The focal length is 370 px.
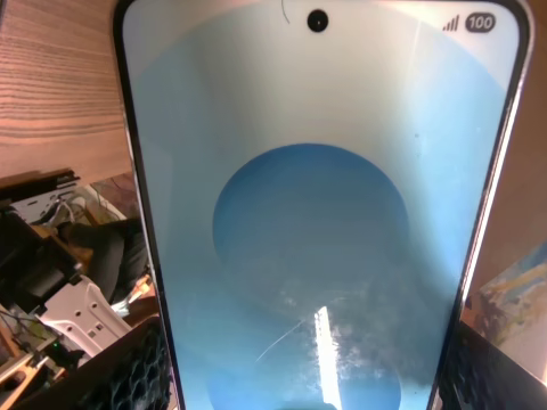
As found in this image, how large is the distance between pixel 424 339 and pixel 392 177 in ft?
0.137

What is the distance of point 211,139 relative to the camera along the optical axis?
0.246 ft

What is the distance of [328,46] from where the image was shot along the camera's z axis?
6.4 centimetres

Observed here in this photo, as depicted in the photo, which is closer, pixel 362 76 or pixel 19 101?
pixel 362 76

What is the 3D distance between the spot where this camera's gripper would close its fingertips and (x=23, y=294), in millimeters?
480

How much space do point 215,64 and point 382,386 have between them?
0.086 m

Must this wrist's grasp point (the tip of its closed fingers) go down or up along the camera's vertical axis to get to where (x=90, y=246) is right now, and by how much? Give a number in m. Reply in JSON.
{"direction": "down", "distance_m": 0.132}

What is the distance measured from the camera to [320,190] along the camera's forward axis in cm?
7.5

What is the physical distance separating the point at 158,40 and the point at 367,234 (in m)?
0.055

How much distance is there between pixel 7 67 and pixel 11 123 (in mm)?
84

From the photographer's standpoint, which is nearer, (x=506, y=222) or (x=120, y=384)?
(x=120, y=384)

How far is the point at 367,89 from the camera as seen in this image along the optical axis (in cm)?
6.5

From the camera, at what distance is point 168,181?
3.14 inches

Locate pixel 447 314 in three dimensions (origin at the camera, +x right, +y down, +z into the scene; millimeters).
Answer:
(40, 25, 81)

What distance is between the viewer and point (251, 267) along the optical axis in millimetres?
84

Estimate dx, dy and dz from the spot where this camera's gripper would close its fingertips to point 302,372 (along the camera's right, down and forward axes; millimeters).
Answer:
(0, 10, 0)

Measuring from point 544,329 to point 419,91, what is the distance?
8.857 ft

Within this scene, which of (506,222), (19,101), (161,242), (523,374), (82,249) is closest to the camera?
(523,374)

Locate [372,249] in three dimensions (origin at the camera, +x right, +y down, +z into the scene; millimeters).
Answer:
(21, 10, 78)

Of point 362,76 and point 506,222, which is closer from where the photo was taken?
point 362,76

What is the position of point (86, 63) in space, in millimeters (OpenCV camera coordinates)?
(-216, -164, 446)

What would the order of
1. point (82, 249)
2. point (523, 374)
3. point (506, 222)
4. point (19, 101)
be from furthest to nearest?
point (82, 249)
point (506, 222)
point (19, 101)
point (523, 374)

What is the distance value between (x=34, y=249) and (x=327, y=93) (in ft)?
1.757

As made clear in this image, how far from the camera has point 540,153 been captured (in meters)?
0.757

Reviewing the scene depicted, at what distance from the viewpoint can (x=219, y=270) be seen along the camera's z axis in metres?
0.086

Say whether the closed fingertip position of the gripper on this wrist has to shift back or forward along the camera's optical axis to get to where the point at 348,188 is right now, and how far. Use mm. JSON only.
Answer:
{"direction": "back", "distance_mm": 21}

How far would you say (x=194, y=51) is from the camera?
0.225 feet
